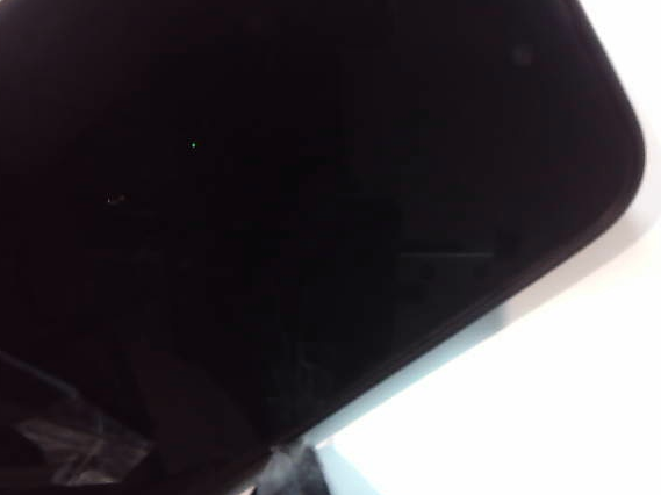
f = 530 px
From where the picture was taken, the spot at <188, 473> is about 0.11 m away.
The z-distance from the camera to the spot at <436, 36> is 0.10 m.
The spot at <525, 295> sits 0.09 m from the camera.
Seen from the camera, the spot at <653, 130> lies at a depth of 0.09 m.
